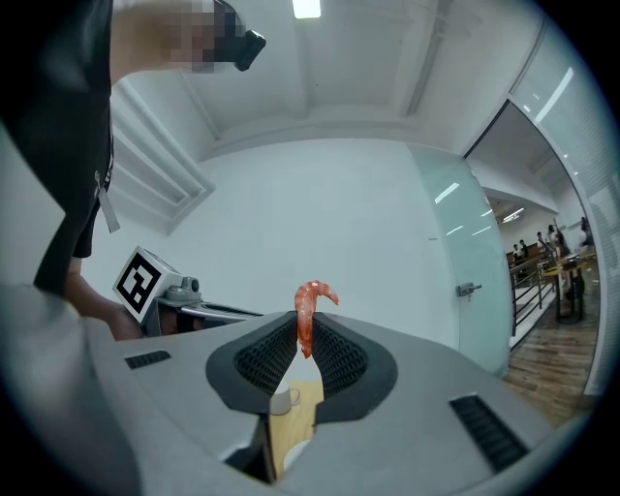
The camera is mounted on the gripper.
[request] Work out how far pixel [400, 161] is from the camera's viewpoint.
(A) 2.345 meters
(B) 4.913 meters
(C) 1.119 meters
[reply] (C) 1.119 meters
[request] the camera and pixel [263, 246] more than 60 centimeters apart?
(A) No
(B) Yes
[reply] (B) Yes
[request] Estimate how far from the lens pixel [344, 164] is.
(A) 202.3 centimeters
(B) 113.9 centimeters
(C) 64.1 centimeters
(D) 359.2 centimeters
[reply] (B) 113.9 centimeters
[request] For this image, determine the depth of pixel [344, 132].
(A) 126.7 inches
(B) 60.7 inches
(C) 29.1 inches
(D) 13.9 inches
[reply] (B) 60.7 inches
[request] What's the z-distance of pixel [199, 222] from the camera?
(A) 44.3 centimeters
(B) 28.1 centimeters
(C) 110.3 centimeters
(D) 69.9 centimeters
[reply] (C) 110.3 centimeters
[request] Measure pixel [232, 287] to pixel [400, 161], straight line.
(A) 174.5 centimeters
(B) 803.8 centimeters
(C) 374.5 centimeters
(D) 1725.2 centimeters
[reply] (A) 174.5 centimeters
